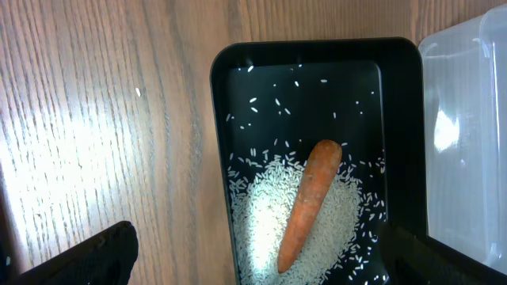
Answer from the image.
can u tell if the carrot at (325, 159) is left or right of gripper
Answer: right
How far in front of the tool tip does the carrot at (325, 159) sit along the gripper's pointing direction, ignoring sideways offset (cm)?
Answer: 12.3cm
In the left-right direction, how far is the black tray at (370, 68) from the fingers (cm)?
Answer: 11.6cm to the right
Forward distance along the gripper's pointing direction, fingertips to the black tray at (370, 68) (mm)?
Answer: 192mm
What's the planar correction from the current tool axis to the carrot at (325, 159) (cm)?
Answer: 6.1cm to the right; 3.8cm down
